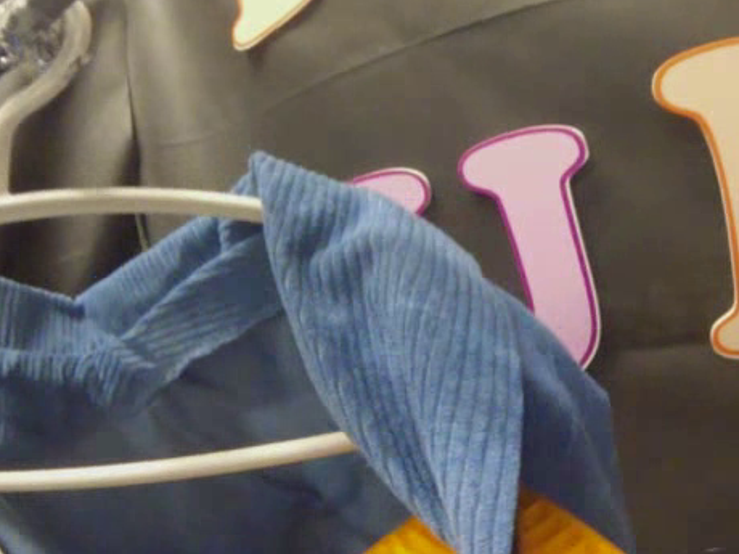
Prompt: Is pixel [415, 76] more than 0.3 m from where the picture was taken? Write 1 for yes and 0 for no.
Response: 1

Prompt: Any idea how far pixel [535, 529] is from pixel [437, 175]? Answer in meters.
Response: Just about 0.428 m.

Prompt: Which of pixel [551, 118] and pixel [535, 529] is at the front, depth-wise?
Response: Should be pixel [535, 529].

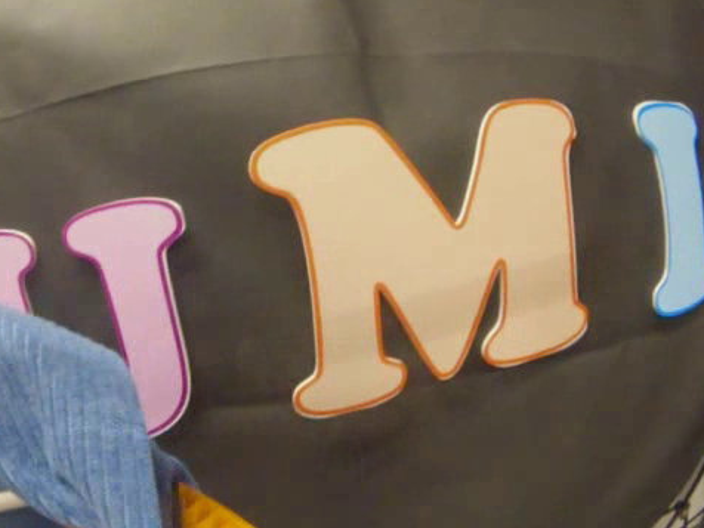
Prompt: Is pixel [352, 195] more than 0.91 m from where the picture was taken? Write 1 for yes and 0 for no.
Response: 0

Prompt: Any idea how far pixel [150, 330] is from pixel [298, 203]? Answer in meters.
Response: Just about 0.197 m.

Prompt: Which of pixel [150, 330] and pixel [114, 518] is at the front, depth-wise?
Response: Should be pixel [114, 518].

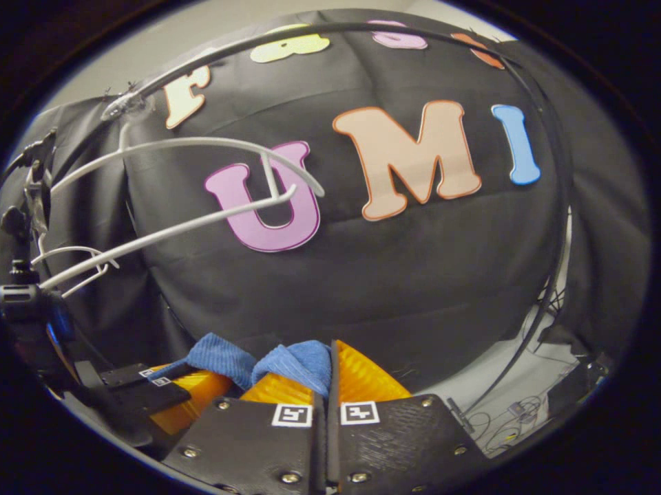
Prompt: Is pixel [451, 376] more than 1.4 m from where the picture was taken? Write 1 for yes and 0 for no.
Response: 0

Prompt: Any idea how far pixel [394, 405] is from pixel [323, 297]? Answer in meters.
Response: Just about 0.569 m.

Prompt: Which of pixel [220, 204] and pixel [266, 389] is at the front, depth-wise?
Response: Should be pixel [266, 389].

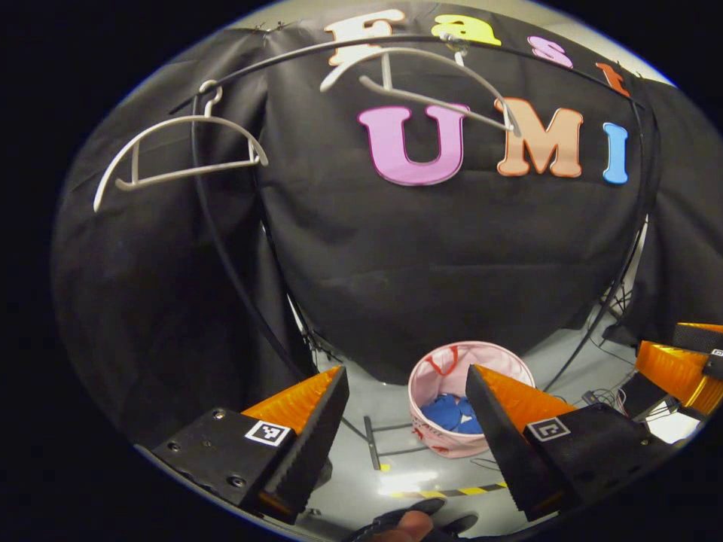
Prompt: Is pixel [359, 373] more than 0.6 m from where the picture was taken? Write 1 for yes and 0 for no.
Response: 1

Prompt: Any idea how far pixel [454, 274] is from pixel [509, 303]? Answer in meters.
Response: Just about 0.264 m.

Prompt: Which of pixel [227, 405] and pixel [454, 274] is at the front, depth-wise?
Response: Should be pixel [227, 405].

